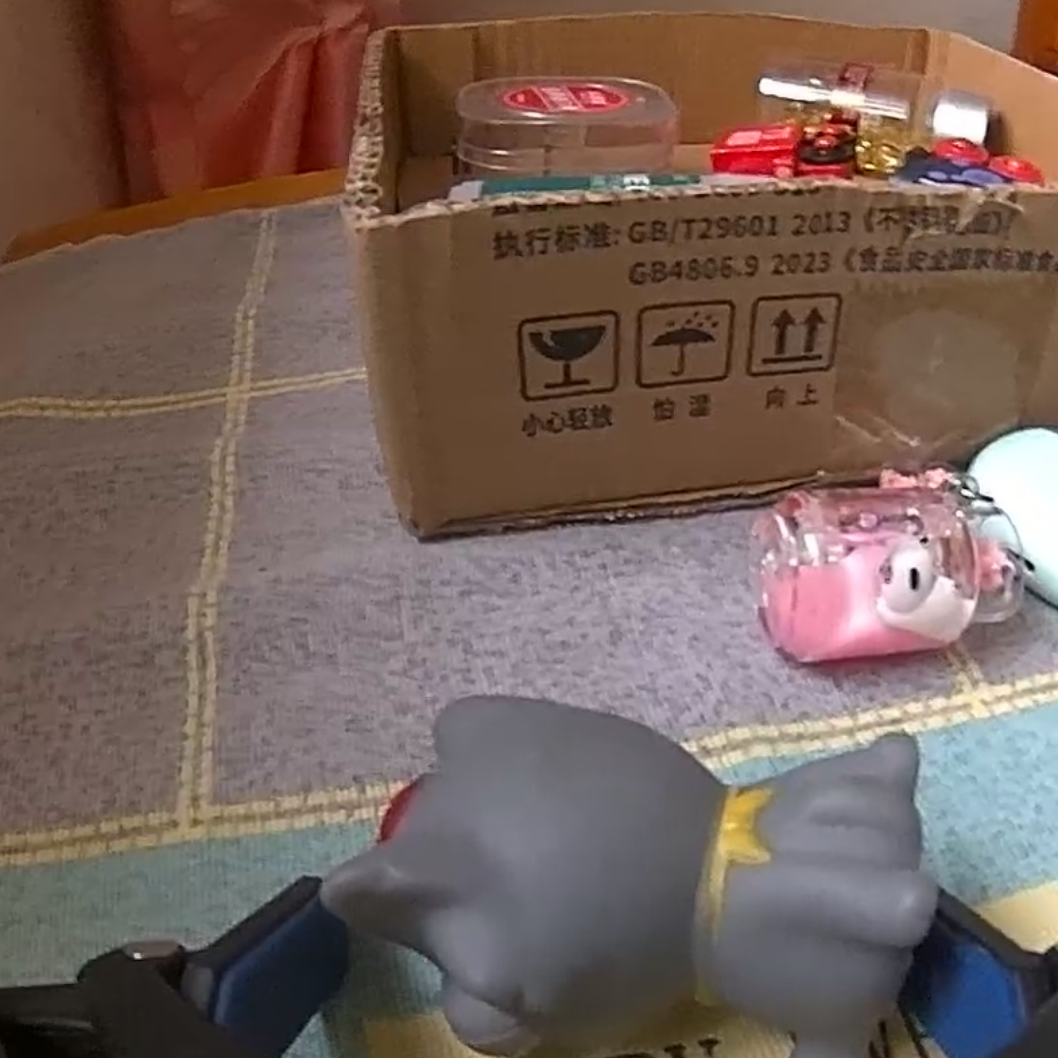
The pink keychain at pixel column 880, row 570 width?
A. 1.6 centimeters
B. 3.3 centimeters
B
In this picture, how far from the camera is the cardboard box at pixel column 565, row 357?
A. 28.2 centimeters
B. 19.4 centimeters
B
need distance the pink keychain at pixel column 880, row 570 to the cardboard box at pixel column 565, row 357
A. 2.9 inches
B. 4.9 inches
A
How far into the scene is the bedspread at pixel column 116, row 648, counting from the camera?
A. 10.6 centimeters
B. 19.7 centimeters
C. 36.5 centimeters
B
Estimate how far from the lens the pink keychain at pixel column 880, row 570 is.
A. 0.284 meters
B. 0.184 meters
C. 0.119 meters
B
